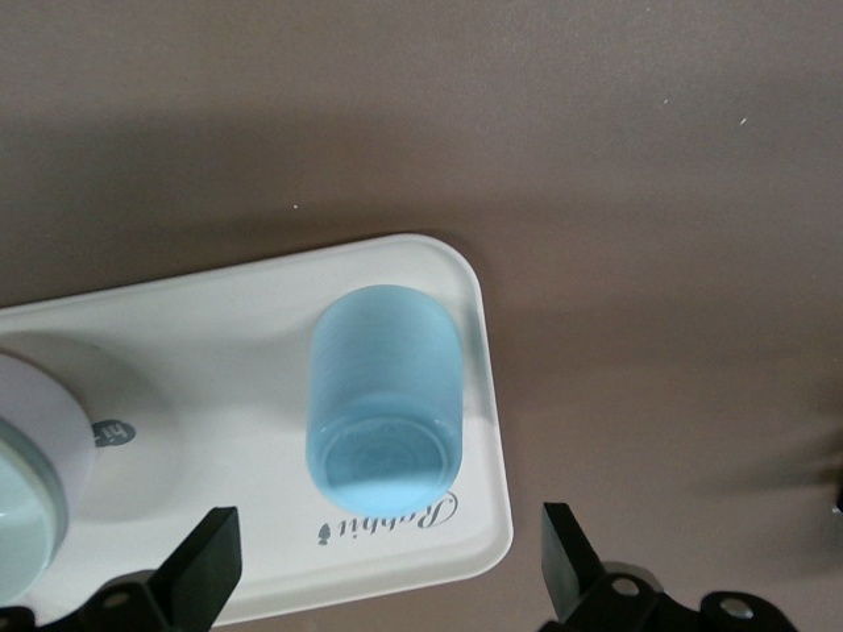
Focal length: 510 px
1. From this photo, how wide is the cup? Reply in plain English.
Looks like 5.8 cm.
2. Camera-wise, the cup or the cream tray, which is closer? Reply in plain English.
Looks like the cup.
